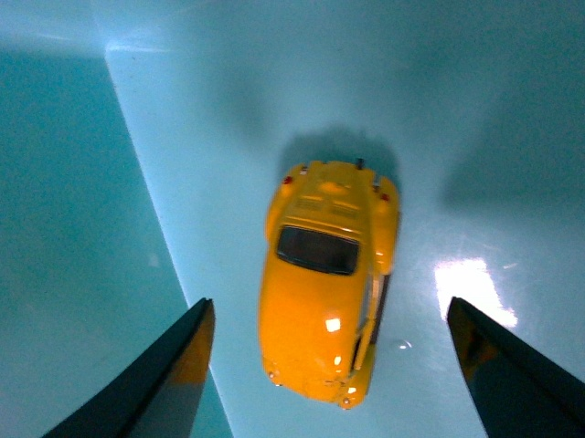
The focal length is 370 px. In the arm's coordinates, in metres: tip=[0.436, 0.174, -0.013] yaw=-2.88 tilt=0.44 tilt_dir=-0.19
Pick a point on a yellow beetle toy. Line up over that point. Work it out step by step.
Yellow beetle toy: at (327, 278)
Going straight down, the gripper lands at: (335, 283)
Error right in the picture ≈ -0.003 m
Error up in the picture ≈ 0.001 m
Picture right, in the arm's axes = (cos(yaw), sin(yaw)) = (cos(-2.88), sin(-2.88)) = (-0.966, -0.259)
Picture up, in the arm's axes = (-sin(yaw), cos(yaw)) = (0.259, -0.966)
Move = error right × picture right + error up × picture up = -0.003 × (-0.966, -0.259) + 0.001 × (0.259, -0.966) = (0.003, 0.000) m
Target = tip + move = (0.436, 0.174) + (0.003, 0.000) = (0.439, 0.174) m
Distance to move = √(0.003² + 0.000²) = 0.003 m
Lined up to begin with (within 0.02 m)? 0.003 < 0.02, so yes
